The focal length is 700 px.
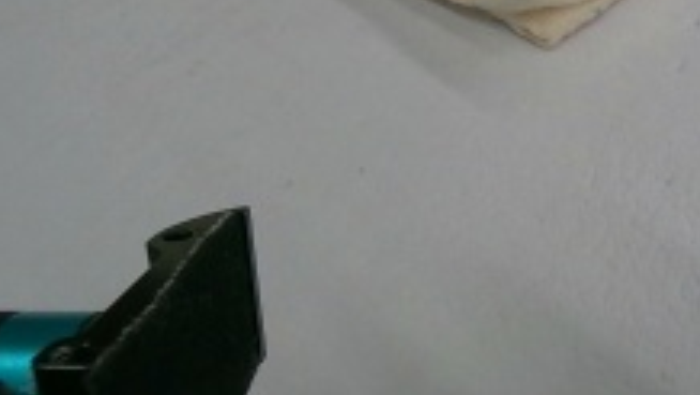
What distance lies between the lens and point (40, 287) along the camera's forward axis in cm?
18.1

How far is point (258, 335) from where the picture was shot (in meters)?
0.11

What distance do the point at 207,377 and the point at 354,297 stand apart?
2.82 inches

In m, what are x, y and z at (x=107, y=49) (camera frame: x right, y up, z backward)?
(-0.076, 0.047, -0.238)

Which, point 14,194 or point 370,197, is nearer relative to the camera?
point 370,197

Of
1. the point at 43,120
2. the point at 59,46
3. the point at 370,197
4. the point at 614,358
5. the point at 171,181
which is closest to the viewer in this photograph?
the point at 614,358

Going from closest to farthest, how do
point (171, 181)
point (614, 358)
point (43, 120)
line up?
point (614, 358)
point (171, 181)
point (43, 120)

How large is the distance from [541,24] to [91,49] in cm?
14.4

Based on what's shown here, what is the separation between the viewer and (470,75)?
192 millimetres

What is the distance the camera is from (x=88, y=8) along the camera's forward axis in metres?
0.26

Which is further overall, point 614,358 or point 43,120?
point 43,120

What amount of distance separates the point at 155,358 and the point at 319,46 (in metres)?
0.15

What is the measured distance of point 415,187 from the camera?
171 millimetres

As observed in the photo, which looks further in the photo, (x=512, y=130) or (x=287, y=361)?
(x=512, y=130)

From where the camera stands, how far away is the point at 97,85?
0.748 ft

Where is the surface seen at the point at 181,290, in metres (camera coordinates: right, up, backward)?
(-0.019, -0.011, -0.083)

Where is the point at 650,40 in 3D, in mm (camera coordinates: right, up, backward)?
(83, 44, -184)

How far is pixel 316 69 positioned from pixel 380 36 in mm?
22

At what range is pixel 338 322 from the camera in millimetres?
153

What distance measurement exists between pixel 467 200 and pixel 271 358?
0.187 ft

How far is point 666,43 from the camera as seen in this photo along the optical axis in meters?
0.18

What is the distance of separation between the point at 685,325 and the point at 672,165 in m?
0.04

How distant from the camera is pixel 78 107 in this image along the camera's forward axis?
0.22 metres
